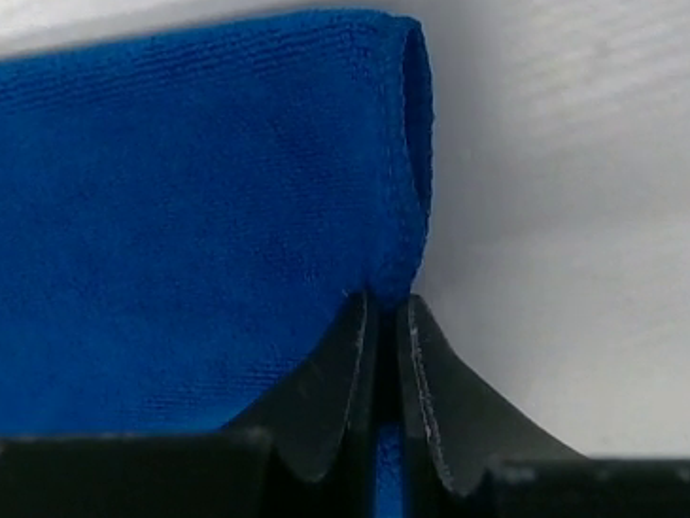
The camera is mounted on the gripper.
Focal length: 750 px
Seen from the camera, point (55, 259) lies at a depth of 6.8 in.
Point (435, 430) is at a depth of 3.2 in.
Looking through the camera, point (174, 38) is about 5.6 in away.
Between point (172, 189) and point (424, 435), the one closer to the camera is point (424, 435).
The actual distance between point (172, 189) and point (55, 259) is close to 1.4 in.
